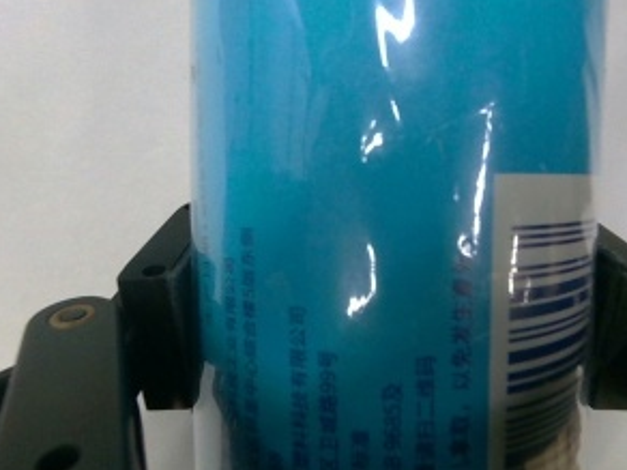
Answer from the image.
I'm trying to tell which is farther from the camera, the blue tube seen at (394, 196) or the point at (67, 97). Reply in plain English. the point at (67, 97)
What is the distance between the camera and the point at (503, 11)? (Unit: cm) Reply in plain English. The point at (503, 11) sits about 5.4 cm away.
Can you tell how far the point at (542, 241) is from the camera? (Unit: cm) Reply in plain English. The depth is 6.0 cm.
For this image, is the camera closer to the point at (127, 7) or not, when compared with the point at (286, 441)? no
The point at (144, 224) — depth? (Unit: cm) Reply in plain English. Roughly 11.4 cm from the viewpoint.
